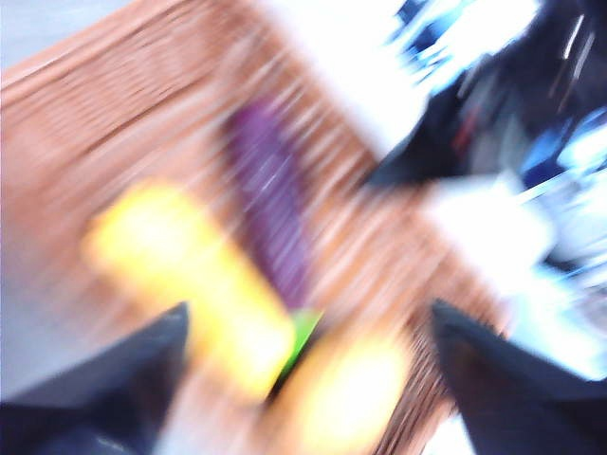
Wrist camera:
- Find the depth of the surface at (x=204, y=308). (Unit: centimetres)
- 25.2cm
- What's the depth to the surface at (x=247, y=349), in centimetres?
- 25.9cm
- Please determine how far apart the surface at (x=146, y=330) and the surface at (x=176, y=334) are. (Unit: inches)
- 0.3in
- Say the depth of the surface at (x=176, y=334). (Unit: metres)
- 0.103m
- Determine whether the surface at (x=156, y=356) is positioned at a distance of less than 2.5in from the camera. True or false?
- False
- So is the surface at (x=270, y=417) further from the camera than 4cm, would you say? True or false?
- True
